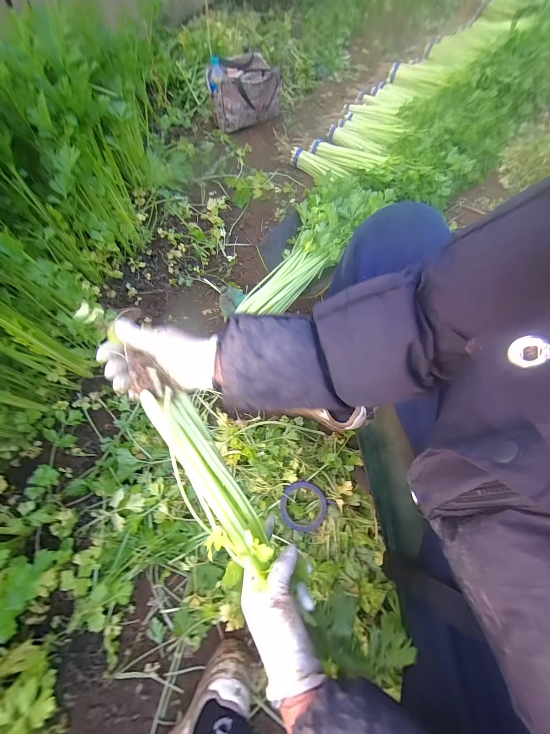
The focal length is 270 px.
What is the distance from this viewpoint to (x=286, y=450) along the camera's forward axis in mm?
647

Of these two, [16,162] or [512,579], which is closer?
[512,579]

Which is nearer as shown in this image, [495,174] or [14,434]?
[14,434]

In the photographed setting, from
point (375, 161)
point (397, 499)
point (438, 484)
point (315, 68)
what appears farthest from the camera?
point (315, 68)

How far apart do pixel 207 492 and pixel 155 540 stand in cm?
39.0

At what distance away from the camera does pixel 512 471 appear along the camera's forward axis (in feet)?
0.460

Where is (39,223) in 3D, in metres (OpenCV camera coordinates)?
(-0.609, -0.371, 0.698)

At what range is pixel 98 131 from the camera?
0.708 metres

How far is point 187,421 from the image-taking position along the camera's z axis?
0.329 meters

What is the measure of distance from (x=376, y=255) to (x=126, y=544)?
0.739 m

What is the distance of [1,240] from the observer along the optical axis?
0.520 m

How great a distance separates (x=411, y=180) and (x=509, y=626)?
1179 millimetres

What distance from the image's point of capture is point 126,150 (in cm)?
89.6

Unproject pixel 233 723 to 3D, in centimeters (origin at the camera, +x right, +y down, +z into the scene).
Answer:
(-6.2, 53.7, 40.9)

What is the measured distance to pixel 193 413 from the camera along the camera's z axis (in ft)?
1.125

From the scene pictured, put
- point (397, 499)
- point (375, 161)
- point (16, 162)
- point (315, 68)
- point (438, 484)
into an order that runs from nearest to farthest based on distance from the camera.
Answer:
point (438, 484)
point (397, 499)
point (16, 162)
point (375, 161)
point (315, 68)

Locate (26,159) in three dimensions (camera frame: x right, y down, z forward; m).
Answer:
(-0.568, -0.473, 0.618)

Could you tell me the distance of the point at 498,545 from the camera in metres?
0.152

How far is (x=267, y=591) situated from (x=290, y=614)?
2.9cm

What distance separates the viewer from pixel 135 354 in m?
0.328

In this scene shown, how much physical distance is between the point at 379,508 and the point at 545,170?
4.945ft

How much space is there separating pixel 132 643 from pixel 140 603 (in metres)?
0.064

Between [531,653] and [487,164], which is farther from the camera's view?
[487,164]
